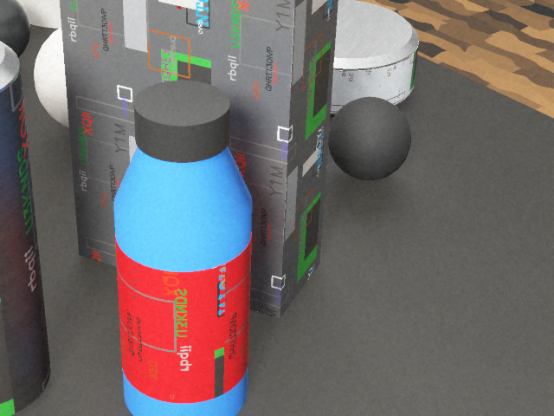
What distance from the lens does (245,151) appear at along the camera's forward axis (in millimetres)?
416

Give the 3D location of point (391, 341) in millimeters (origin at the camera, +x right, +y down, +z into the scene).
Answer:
(46, 53, 443)

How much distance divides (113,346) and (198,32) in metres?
0.127

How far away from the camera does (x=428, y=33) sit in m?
2.404

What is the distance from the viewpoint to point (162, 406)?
0.391 m

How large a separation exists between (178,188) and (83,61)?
0.342ft

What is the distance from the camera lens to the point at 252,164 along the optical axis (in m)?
0.418

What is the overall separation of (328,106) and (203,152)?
0.106 metres

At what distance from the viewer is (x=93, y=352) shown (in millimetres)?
432

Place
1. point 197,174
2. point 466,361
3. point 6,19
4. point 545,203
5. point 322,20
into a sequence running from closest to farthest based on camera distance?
point 197,174, point 322,20, point 466,361, point 545,203, point 6,19

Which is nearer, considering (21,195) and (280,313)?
(21,195)

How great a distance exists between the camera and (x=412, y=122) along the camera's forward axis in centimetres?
59.3

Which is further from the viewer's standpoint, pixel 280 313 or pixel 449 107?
pixel 449 107

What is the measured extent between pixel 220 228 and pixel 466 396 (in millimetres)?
127

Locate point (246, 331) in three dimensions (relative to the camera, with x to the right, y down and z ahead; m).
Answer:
(-0.011, 0.043, 0.392)

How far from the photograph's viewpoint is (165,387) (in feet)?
1.265

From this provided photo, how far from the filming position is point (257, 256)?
440 mm

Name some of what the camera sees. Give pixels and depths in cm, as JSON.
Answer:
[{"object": "ball", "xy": [369, 138], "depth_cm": 51.7}]
